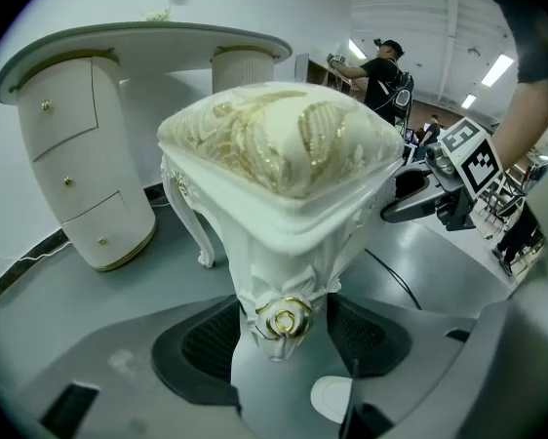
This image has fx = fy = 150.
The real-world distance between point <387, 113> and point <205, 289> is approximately one thousand nine hundred nine millimetres.
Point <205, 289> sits three hundred seventy-five millimetres from the camera.
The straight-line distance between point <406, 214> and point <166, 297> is five hundred seventy-six millimetres.
